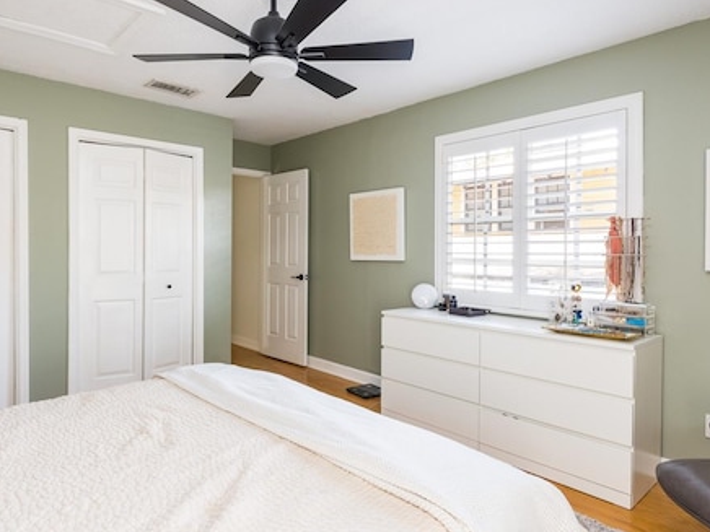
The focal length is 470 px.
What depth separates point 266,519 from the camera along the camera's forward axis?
1.16m

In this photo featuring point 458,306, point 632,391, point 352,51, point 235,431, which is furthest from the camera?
point 458,306

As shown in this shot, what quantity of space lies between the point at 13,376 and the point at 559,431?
3623mm

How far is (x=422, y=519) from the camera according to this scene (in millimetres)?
1164

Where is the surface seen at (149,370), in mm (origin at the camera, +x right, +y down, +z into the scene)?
(-1749, 880, 3911)

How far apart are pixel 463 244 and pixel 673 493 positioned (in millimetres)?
2124

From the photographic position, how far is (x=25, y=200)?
3.25 meters

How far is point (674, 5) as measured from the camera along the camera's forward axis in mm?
2400

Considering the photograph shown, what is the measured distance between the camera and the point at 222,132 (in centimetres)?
430

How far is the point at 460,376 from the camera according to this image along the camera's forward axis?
3.09 metres

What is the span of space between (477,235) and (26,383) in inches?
137

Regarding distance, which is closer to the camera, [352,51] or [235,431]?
[235,431]

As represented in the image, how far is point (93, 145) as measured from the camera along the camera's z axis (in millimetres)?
3581

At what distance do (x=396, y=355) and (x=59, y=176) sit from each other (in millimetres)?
2855

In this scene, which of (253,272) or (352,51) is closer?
(352,51)

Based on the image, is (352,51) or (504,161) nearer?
(352,51)

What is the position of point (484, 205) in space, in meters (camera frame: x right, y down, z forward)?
(0.96, -0.45, 3.52)

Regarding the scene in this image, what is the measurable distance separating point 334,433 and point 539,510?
0.65 m

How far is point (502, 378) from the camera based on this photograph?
2879 mm

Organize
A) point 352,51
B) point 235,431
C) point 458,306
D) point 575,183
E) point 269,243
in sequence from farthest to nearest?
point 269,243 → point 458,306 → point 575,183 → point 352,51 → point 235,431

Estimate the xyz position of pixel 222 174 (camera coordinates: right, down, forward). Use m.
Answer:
(-1.25, -0.86, 4.31)

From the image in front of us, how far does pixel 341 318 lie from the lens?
4.70m

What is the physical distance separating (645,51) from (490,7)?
42.1 inches
